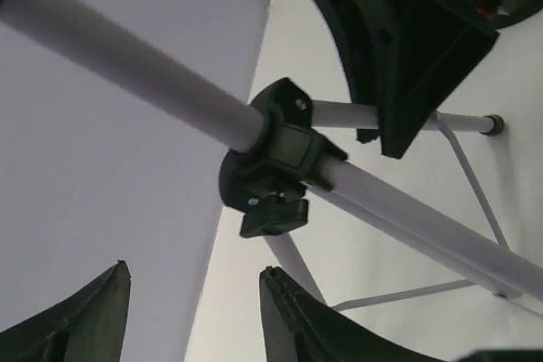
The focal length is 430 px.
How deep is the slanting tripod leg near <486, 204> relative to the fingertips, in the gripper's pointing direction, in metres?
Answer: 0.170 metres.
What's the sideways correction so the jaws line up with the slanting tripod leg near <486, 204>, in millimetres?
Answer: 245 millimetres to the right.
